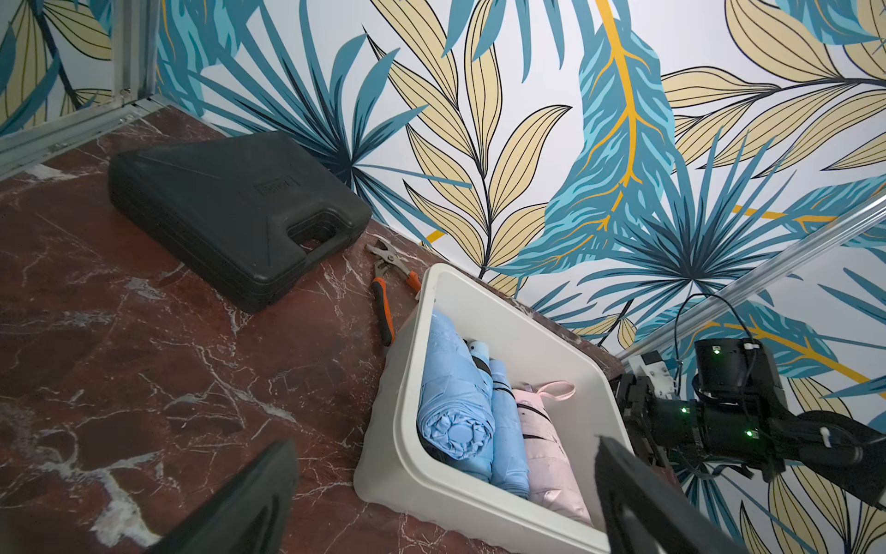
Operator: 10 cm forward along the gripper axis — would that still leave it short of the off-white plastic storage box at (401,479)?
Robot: no
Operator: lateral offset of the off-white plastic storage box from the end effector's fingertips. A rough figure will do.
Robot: Just about 3 cm left.
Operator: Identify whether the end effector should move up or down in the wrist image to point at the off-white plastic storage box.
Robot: Move the hand down.
